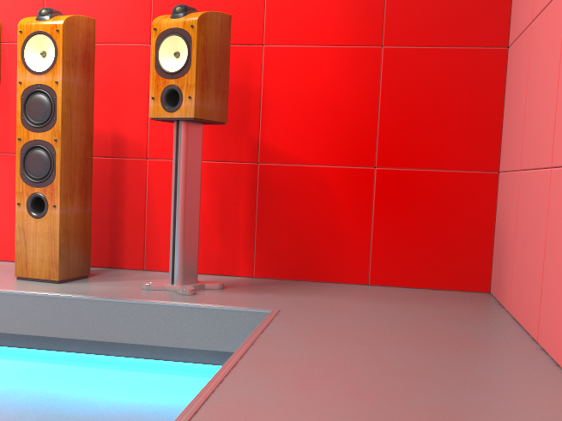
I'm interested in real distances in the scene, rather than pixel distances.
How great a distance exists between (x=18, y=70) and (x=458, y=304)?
1886 mm

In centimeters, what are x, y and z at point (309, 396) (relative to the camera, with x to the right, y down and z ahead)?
(6, 38, 154)

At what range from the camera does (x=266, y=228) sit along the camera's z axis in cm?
331

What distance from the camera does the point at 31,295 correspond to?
8.63 ft

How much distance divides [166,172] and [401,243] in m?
1.06

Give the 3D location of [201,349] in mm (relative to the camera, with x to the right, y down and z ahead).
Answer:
(-271, 472, 2554)

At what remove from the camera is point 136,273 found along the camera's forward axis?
3.30m

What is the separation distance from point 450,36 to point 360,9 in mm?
380

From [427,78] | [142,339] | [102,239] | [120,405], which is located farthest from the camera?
[102,239]

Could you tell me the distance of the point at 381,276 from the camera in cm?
325

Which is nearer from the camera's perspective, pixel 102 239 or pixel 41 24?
pixel 41 24

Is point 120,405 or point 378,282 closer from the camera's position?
point 120,405

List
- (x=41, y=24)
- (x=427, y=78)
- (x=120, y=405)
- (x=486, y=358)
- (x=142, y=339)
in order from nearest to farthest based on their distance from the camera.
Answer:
1. (x=486, y=358)
2. (x=120, y=405)
3. (x=142, y=339)
4. (x=41, y=24)
5. (x=427, y=78)

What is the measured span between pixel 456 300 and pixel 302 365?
1313mm

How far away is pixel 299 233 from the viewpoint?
329 cm

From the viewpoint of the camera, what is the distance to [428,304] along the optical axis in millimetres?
2814

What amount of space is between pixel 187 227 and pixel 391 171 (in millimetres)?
922

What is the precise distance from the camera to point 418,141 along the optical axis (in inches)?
126

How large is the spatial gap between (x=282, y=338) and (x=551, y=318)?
0.72 m

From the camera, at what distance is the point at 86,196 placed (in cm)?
304

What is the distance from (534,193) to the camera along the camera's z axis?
241 cm

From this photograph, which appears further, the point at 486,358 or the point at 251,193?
the point at 251,193

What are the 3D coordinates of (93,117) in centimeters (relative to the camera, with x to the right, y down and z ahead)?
(-84, -41, 340)
